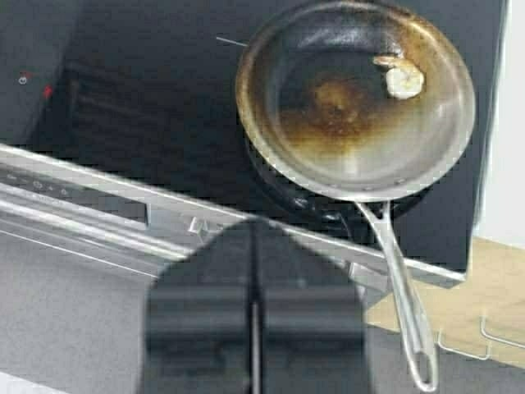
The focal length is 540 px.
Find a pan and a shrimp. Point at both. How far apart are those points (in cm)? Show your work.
Pan: at (356, 98), depth ≈ 50.3 cm
Shrimp: at (405, 80), depth ≈ 49.6 cm
Gap across the image ≈ 4.7 cm
Depth gap = 50.3 - 49.6 = 0.7 cm
Total distance = √(gap across the image² + depth gap²) = √(4.7² + 0.7²) = 4.8 cm
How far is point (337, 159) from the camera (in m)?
0.473
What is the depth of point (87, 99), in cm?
48.1
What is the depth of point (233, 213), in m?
0.457
